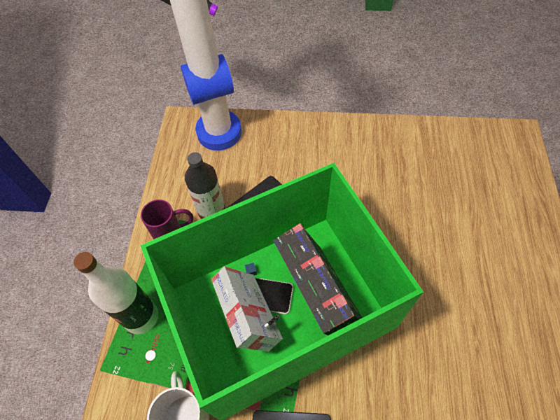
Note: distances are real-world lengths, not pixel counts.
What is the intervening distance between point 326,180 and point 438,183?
1.181 feet

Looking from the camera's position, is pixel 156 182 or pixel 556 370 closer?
pixel 556 370

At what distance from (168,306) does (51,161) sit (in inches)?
65.54

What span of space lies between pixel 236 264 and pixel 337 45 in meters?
1.811

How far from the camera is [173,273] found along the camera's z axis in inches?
36.36

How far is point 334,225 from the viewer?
101.7 centimetres

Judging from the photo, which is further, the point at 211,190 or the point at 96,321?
the point at 96,321

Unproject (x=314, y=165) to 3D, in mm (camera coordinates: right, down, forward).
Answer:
(90, -115, 1145)

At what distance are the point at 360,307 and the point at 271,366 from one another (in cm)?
32.5

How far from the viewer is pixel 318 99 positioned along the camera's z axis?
2.247 metres

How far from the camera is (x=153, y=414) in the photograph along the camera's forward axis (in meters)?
0.792

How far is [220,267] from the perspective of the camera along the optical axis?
3.302ft

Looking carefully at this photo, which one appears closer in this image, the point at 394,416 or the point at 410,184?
the point at 394,416

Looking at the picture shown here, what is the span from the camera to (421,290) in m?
0.741

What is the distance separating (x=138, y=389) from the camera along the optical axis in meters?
0.884

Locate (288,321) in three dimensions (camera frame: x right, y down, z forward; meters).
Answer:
(0.019, 0.237, 0.940)

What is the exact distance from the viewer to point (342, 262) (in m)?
1.004
